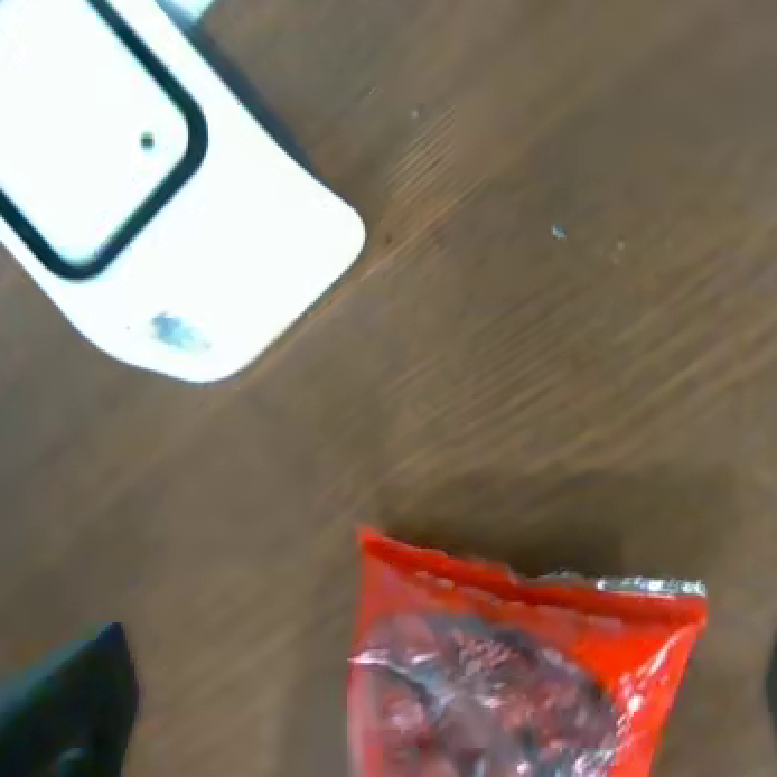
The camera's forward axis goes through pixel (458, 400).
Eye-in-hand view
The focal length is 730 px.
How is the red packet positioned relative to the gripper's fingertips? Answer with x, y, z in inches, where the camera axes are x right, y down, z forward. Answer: (0.8, 1.7, 4.5)
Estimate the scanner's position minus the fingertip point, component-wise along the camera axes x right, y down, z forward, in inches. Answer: (-4.3, -4.0, 5.2)
